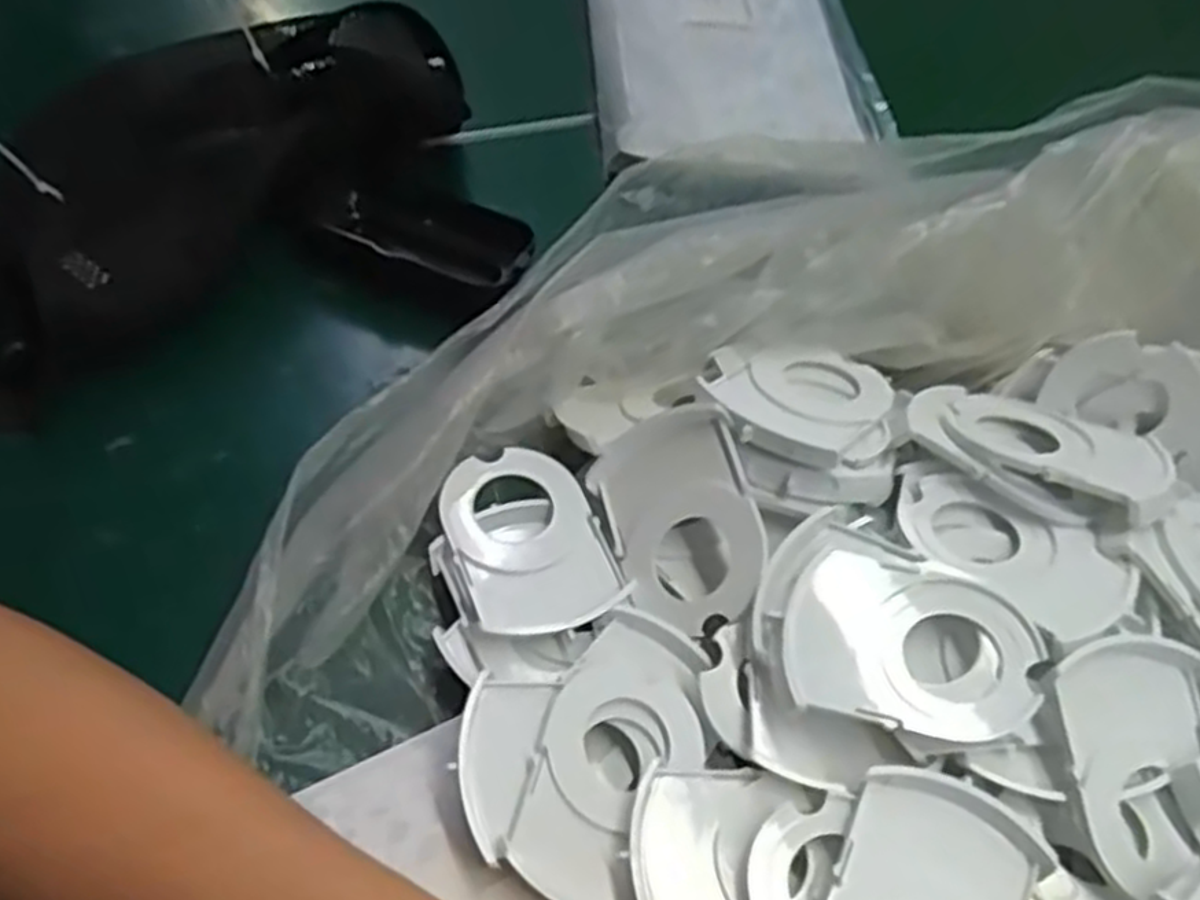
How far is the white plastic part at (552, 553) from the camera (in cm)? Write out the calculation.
Endpoints: (432, 563), (616, 563)
Actual span ≈ 6.7 cm
Apparent span = 616 − 432 = 184 px
Focal length ≈ 980 px
Distance = focal length × actual span / apparent span = 980 × 6.7 / 184 = 35.7 cm
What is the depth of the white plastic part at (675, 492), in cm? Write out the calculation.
Endpoints: (650, 417), (732, 619)
Actual span ≈ 7.7 cm
Apparent span = √((732 − 650)² + (619 − 417)²) = 218 px
Distance = focal length × actual span / apparent span = 980 × 7.7 / 218 = 34.6 cm
